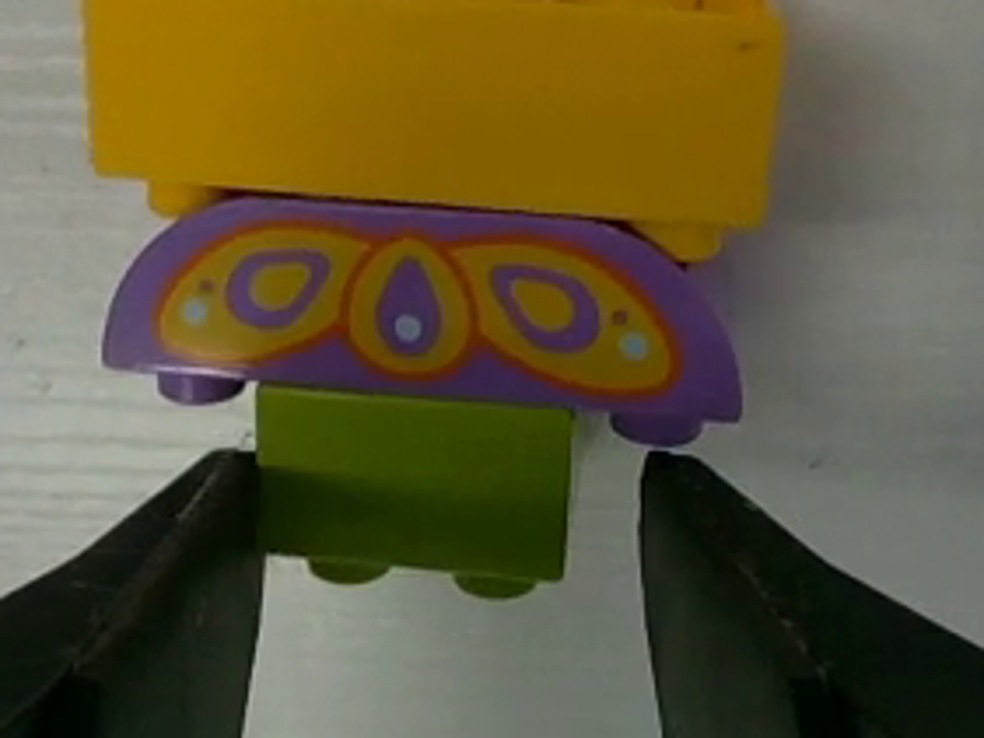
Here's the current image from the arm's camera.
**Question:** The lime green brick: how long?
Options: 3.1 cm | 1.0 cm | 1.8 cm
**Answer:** 3.1 cm

